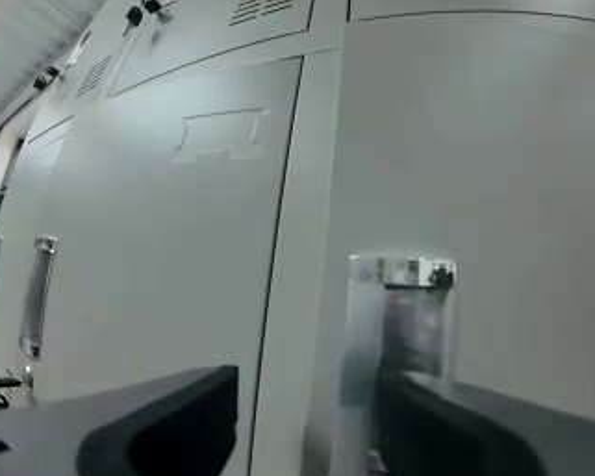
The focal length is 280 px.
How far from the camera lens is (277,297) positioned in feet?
0.452

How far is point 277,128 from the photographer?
0.166 metres

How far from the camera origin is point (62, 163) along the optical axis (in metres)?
0.266

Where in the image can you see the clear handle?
[364, 356]

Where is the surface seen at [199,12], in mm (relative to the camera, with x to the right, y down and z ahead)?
(-115, -260, 261)

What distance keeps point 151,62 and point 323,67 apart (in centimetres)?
22.1

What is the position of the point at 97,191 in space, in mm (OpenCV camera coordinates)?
(-177, -40, 216)

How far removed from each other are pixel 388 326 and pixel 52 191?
1.158 ft

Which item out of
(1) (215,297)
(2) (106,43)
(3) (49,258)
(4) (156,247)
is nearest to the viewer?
(1) (215,297)

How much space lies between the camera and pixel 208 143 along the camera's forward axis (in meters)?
0.183

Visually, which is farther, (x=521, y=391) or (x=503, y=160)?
(x=503, y=160)

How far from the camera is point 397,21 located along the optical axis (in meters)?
0.160

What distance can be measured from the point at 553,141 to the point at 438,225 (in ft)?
0.256

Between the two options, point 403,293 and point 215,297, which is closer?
point 403,293

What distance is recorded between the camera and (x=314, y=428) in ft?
0.376

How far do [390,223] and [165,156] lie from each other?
0.166 m

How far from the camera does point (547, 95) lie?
11.2 cm

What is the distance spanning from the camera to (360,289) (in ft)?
0.395
